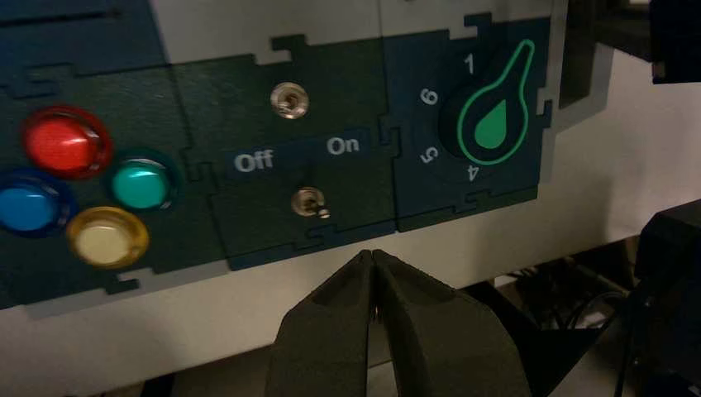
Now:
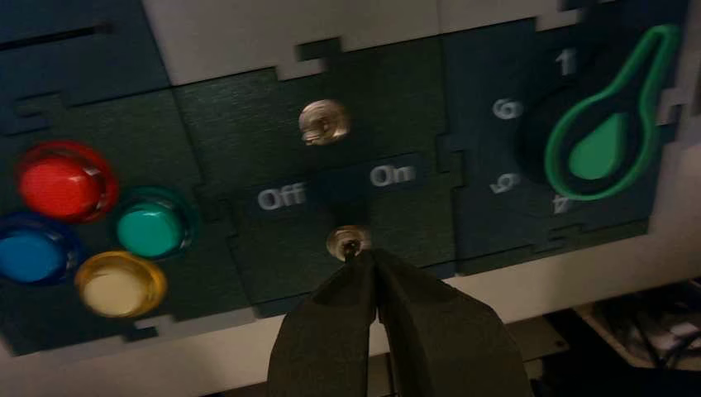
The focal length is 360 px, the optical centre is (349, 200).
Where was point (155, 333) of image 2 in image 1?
[136, 286]
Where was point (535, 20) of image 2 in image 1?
[448, 32]
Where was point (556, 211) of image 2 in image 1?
[471, 178]
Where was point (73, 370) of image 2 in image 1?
[27, 351]
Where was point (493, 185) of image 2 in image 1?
[422, 156]
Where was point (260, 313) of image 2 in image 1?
[234, 265]
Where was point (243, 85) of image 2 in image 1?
[226, 67]
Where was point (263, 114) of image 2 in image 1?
[241, 91]
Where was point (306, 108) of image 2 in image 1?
[276, 89]
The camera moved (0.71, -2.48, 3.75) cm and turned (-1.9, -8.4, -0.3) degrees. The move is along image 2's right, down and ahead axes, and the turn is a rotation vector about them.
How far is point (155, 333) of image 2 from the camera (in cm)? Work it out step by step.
In image 1: (136, 286)
Lens distortion: small
Without the rotation = (136, 286) rotated by (1.9, 8.4, 0.3) degrees = (203, 267)
Shift in y = 267 - 333 = -66 px
Pixels from centre = 267 - 200 = 67 px
Depth = (focal length * move down - pixels from centre * move ahead) / shift = (360 * (-2.48) - 67 * 3.75) / (-66) = (-892.8 - 251.25) / (-66) = -1144.05 / (-66) = 17.3 cm
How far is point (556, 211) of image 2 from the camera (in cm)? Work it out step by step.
In image 1: (471, 178)
Lens distortion: small
Without the rotation = (471, 178) rotated by (1.9, 8.4, 0.3) degrees = (534, 165)
Shift in y = 165 - 211 = -46 px
Pixels from centre = 165 - 200 = -35 px
Depth = (focal length * move down - pixels from centre * move ahead) / shift = (360 * (-2.48) - (-35) * 3.75) / (-46) = (-892.8 - (-131.25)) / (-46) = -761.55 / (-46) = 16.6 cm
